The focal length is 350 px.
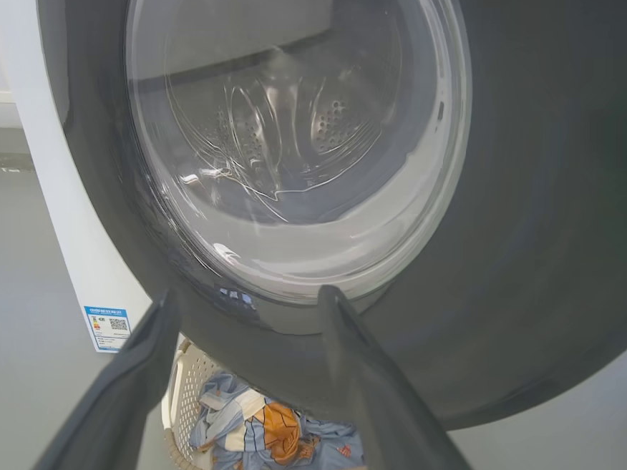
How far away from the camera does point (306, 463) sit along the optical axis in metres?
0.448

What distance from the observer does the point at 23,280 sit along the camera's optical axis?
2.105ft

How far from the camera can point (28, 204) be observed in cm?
86.9

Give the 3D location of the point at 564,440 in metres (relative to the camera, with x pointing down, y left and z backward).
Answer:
(0.316, -0.383, -0.583)

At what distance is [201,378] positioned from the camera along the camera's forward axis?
1.648 feet

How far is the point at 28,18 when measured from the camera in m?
0.274

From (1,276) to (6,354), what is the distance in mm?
226

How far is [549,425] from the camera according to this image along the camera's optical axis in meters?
0.601

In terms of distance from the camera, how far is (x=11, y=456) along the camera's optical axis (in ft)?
1.297

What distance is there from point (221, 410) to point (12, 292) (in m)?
0.510

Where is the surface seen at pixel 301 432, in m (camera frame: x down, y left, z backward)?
(0.261, 0.016, -0.463)

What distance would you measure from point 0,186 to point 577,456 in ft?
4.791

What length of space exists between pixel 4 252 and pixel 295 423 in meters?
0.750

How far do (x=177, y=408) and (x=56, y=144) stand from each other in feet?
1.096

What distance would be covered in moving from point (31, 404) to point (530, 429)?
762 mm

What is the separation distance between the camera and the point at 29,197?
0.897 metres

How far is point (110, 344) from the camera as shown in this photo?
51.7 centimetres

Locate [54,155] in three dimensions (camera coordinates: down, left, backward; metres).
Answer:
(-0.088, 0.285, -0.349)

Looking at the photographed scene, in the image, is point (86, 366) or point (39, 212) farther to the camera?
point (39, 212)
